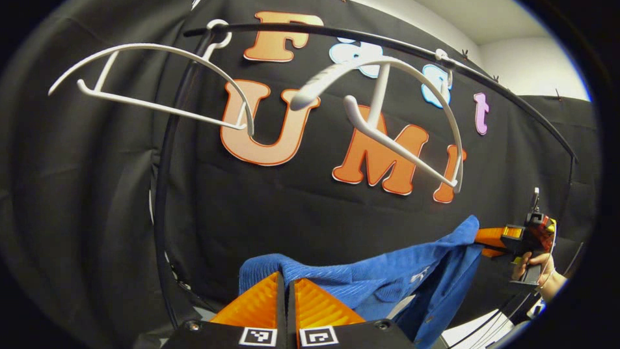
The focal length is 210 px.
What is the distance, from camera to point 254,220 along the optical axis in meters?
0.745

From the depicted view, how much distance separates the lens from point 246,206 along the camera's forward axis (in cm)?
73.2

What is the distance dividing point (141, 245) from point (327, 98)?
0.929 meters

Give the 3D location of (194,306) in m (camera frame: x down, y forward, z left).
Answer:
(0.903, 0.856, 0.659)

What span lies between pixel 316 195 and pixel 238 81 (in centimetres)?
53.0

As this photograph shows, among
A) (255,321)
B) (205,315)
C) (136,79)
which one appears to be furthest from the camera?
(205,315)

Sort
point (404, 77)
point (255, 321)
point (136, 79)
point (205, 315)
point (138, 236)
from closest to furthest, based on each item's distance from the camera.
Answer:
1. point (255, 321)
2. point (136, 79)
3. point (138, 236)
4. point (404, 77)
5. point (205, 315)

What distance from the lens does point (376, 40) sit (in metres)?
0.217

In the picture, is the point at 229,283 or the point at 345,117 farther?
the point at 229,283

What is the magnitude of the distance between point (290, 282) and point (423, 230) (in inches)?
36.42

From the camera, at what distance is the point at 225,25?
22.7cm

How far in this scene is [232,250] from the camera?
0.785m

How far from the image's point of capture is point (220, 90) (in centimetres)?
62.6

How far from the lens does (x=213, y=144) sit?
67.8 cm

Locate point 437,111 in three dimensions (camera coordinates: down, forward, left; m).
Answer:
(-0.307, 0.756, -0.570)

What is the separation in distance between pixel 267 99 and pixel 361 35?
1.573ft

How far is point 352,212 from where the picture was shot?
76.8 cm

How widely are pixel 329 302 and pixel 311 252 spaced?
29.52 inches

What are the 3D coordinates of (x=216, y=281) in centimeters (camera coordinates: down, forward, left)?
(62.3, 84.8, 45.9)

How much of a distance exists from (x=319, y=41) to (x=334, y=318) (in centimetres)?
84.8

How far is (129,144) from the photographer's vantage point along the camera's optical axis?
0.464 metres

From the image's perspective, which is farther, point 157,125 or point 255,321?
point 157,125

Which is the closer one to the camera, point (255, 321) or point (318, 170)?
point (255, 321)
